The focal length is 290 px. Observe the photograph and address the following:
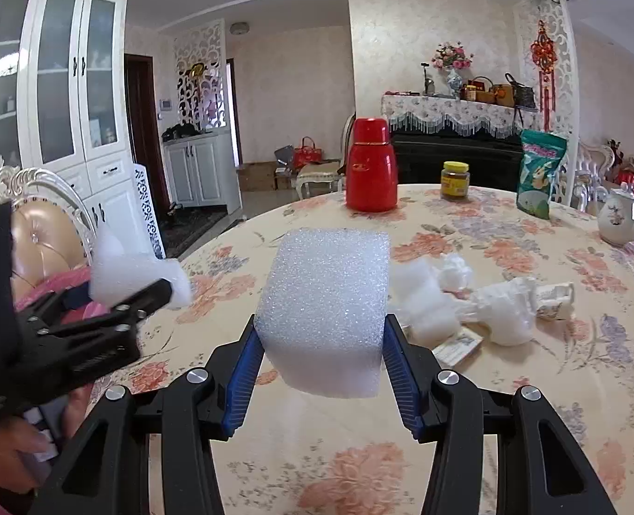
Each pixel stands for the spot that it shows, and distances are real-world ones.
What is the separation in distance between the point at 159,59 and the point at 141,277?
376.1 cm

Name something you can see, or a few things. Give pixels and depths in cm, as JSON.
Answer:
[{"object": "foam block", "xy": [325, 303], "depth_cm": 11.1}]

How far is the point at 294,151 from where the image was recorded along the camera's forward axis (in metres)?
3.948

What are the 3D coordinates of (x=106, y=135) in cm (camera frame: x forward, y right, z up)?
(135.0, -136.3, 77.2)

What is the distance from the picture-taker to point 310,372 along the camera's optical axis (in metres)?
0.117

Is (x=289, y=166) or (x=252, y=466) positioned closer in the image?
(x=252, y=466)

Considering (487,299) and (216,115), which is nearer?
(487,299)

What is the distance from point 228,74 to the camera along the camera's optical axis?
3587 millimetres

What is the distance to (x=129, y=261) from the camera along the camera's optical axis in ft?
0.645

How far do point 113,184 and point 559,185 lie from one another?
11.289ft

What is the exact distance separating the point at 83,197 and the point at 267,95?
10.729ft

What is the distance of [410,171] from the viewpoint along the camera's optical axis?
2.220m

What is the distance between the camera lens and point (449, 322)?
0.922 feet

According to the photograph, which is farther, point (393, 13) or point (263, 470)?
point (393, 13)

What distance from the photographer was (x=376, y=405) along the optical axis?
9.23 inches

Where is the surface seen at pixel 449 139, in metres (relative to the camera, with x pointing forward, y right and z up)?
(2.121, 1.138, 1.016)

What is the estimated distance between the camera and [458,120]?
2.054 meters

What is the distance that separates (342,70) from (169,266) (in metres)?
4.114
